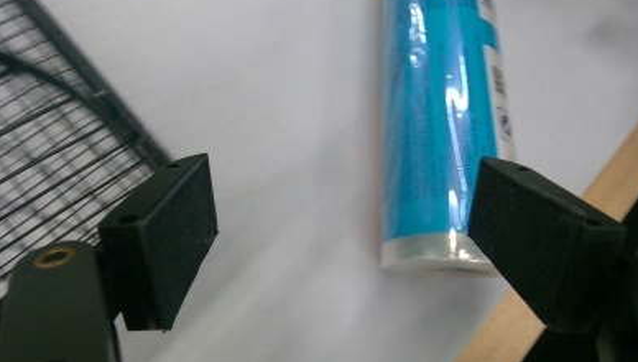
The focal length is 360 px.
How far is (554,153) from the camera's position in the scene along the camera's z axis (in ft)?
0.693

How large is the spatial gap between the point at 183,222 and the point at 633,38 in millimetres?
316

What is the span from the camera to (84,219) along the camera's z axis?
178mm

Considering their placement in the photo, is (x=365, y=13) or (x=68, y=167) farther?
(x=365, y=13)

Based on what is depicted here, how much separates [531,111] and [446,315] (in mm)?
136

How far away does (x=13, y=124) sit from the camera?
7.50 inches

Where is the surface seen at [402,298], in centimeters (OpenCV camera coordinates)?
(4.2, 6.0, 18.0)

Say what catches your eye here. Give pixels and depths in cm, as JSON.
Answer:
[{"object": "blue tube", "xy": [441, 129], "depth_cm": 15.2}]

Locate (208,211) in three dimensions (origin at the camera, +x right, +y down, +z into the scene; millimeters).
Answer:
(-31, 9, 100)

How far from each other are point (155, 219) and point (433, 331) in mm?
152

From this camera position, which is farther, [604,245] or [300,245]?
[300,245]

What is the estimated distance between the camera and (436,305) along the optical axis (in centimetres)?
18.0

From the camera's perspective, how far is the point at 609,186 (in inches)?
8.15

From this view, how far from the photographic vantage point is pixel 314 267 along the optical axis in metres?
0.183

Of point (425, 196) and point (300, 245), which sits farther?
point (300, 245)

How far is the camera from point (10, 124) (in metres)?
0.190

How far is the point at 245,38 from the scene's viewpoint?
22.5cm

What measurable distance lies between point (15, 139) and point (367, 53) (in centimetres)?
20.4
